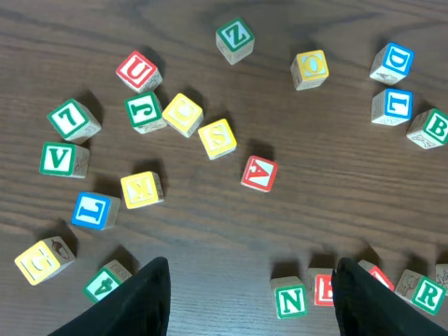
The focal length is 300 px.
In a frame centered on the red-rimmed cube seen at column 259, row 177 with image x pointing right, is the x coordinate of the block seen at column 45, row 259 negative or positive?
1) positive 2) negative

2)

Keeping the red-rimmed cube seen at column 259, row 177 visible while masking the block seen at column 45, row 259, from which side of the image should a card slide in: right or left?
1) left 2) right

1)

